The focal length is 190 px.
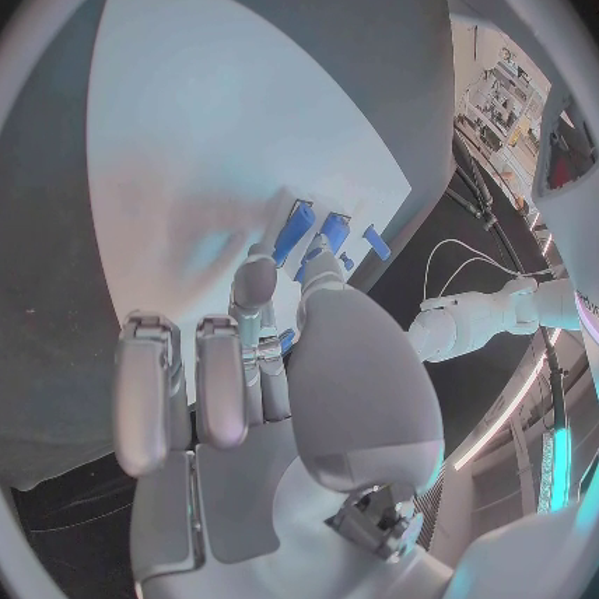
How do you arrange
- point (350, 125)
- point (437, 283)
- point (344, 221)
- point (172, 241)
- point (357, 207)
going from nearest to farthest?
point (172, 241) < point (350, 125) < point (344, 221) < point (357, 207) < point (437, 283)

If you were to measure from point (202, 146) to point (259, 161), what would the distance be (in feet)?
0.116

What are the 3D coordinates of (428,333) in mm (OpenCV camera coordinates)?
(262, 53, 328)

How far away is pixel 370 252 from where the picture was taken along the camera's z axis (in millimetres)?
384

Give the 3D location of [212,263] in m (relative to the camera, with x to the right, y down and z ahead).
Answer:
(-0.062, -0.021, 0.124)

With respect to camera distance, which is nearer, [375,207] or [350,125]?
[350,125]

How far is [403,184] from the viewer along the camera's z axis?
0.251 meters

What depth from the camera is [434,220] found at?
60.8cm

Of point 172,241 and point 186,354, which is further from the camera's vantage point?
point 186,354

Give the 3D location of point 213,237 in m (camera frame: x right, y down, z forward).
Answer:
(-0.055, -0.032, 0.111)

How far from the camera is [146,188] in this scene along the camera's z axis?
63 millimetres

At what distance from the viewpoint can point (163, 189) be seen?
0.070 metres

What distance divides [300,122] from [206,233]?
7.8cm

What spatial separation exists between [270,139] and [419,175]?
0.314 meters

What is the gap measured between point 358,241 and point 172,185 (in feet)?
0.853

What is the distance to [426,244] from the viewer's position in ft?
2.108

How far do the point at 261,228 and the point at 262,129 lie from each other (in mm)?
60

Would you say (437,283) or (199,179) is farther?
(437,283)

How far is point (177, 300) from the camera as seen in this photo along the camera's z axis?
0.122 metres

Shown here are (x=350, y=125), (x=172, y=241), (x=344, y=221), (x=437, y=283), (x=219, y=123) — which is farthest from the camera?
(x=437, y=283)

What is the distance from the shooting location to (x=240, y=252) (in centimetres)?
13.7

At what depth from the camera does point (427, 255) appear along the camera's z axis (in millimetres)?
647

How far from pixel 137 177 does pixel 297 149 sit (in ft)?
0.299
